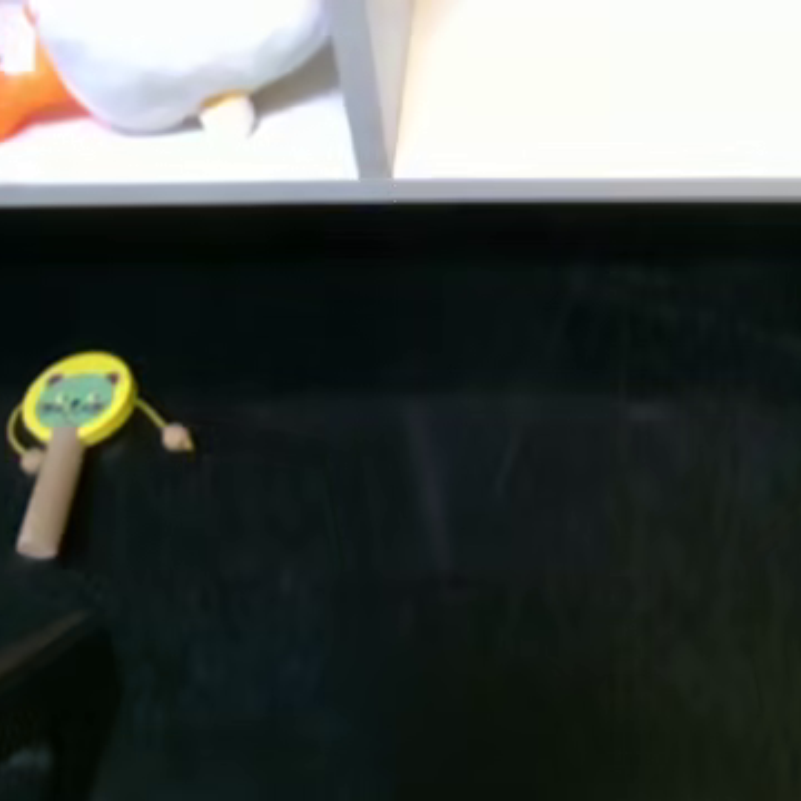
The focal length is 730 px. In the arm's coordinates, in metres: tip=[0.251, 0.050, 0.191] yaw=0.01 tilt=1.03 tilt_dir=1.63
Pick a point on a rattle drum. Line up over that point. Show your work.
Rattle drum: at (70, 434)
Spot straight below the gripper: (499, 770)
Offset right in the image ≈ -0.193 m
Offset up in the image ≈ 0.129 m
Image right, in the arm's axes = (cos(yaw), sin(yaw)) = (cos(0.01), sin(0.01)) = (1.000, 0.010)
Image up, in the arm's axes = (-sin(yaw), cos(yaw)) = (-0.010, 1.000)
Move = offset right × image right + offset up × image up = -0.193 × (1.000, 0.010) + 0.129 × (-0.010, 1.000) = (-0.194, 0.127) m
New position = tip + move = (0.251, 0.050) + (-0.194, 0.127) = (0.057, 0.177) m
Length of the move = √((-0.194)² + 0.127²) = 0.232 m
Lined up already (within 0.02 m)? 0.232 ≥ 0.02, so no
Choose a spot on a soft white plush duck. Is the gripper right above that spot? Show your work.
Soft white plush duck: at (181, 56)
Spot straight below the gripper: (499, 770)
Offset right in the image ≈ -0.119 m
Offset up in the image ≈ 0.230 m
Image right, in the arm's axes = (cos(yaw), sin(yaw)) = (cos(0.01), sin(0.01)) = (1.000, 0.010)
Image up, in the arm's axes = (-sin(yaw), cos(yaw)) = (-0.010, 1.000)
Move = offset right × image right + offset up × image up = -0.119 × (1.000, 0.010) + 0.230 × (-0.010, 1.000) = (-0.121, 0.229) m
New position = tip + move = (0.251, 0.050) + (-0.121, 0.229) = (0.130, 0.279) m
Length of the move = √((-0.121)² + 0.229²) = 0.259 m
Lined up (within 0.02 m)? 0.259 ≥ 0.02, so no
